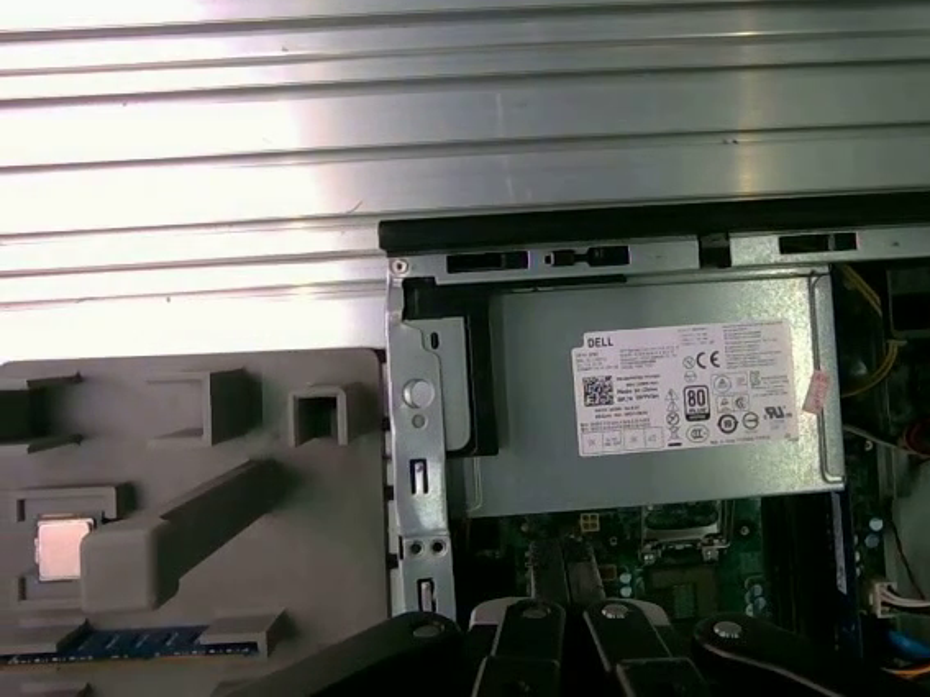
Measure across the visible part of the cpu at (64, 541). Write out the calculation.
Physical span ≈ 3.4 cm
Opposite edges: (64, 519), (64, 581)
Span in pixels = 581 − 519 = 62 px
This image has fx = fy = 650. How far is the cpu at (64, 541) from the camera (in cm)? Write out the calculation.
Distance from the camera = focal length × physical span ÷ span in pixels = 650 × 3.4 ÷ 62 = 35.6 cm
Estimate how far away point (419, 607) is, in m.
0.20
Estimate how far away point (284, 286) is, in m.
0.38
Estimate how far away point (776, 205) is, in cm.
21.8
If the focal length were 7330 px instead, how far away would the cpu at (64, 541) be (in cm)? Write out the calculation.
Distance from the camera = focal length × physical span ÷ span in pixels = 7330 × 3.4 ÷ 62 = 402.0 cm
